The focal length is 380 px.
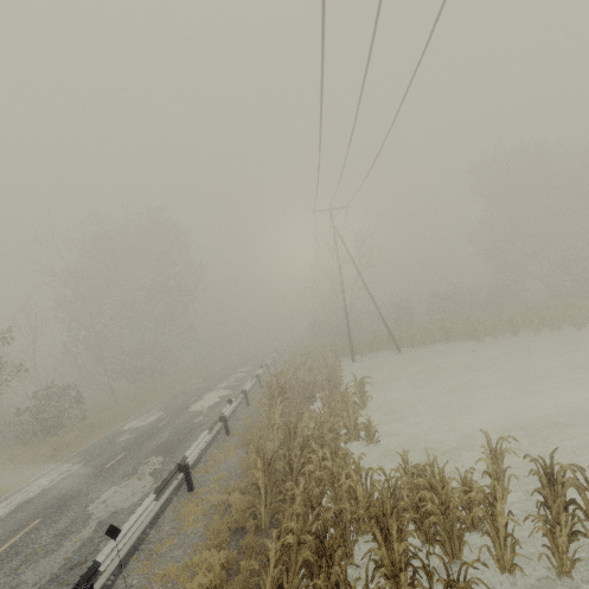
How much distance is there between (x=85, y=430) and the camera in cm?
2415

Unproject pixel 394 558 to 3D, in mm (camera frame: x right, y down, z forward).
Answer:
(1507, 4018, 5371)

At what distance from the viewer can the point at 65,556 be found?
8.45 meters

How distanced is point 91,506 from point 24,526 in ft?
5.70

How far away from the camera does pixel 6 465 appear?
63.1 feet

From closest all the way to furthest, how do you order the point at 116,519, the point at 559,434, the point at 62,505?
the point at 116,519 < the point at 559,434 < the point at 62,505

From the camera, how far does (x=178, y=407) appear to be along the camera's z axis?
77.9 feet

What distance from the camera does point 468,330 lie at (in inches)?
1075

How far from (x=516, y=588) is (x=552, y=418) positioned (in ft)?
26.2

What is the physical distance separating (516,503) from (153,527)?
8.67 meters

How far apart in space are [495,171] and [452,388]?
3303 centimetres

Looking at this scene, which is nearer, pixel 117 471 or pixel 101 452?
pixel 117 471

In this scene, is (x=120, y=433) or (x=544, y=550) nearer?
(x=544, y=550)

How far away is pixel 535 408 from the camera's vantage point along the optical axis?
516 inches

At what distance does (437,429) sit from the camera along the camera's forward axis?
518 inches

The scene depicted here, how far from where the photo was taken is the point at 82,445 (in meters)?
19.6

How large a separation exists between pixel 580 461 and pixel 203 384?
27.3 m

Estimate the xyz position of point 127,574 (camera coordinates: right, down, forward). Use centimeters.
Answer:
(-346, 582, 756)

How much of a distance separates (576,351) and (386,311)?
3446 centimetres

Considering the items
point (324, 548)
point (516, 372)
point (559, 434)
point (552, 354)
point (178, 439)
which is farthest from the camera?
point (552, 354)

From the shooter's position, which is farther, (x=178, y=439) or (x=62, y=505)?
(x=178, y=439)
